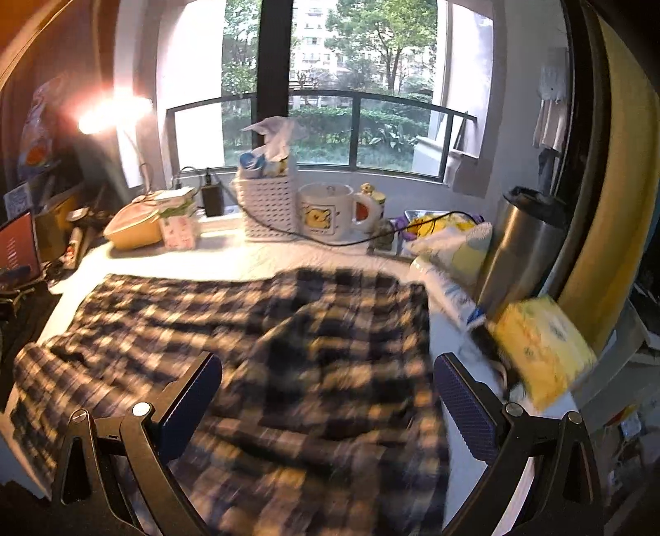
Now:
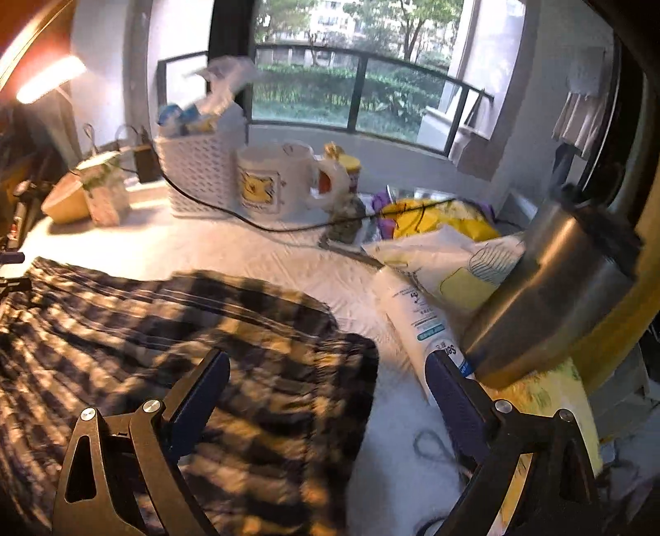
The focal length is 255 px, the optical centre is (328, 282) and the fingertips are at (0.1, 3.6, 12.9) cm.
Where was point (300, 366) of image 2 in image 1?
[385, 306]
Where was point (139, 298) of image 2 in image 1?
[252, 289]
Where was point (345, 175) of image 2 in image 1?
[378, 205]
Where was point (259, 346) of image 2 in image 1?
[356, 303]
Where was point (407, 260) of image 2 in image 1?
[431, 247]
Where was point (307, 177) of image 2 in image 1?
[351, 208]
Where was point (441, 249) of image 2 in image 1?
[449, 236]
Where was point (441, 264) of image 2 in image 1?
[451, 245]
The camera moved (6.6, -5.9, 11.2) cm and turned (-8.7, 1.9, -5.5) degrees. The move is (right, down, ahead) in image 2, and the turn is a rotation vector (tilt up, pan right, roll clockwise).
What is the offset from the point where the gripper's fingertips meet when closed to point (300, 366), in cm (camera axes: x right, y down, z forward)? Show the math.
Same point in image 1: (385, 306)
Lens distortion: small
Without the rotation = (385, 306) rotated by (8.7, -1.9, 5.5) degrees = (375, 272)
Shift in y = 272 − 366 = -94 px
Pixels from centre = 272 − 282 = -10 px
Depth = (focal length × move down − pixels from centre × move ahead) ÷ shift = (255 × (-5.9) − (-10) × 11.2) ÷ (-94) = (-1504.5 − (-112)) ÷ (-94) = -1392.5 ÷ (-94) = 14.8 cm
Right of the camera ≈ -1.7 cm
Down from the camera ≈ 5.1 cm
Offset = (right, down, depth) − fingertips = (-1.7, 5.1, 14.8) − (0.1, 3.6, 12.9) = (-1.8, 1.5, 1.9) cm
Between the fingers? no
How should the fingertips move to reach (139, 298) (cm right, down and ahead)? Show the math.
Same point in image 1: (252, 289)
Lens distortion: too large to triangulate
Estimated depth ≈ 18.2 cm
Right of the camera ≈ -17.0 cm
Down from the camera ≈ 1.4 cm
Offset = (right, down, depth) − fingertips = (-17.0, 1.4, 18.2) − (0.1, 3.6, 12.9) = (-17.1, -2.2, 5.3) cm
Between the fingers? no
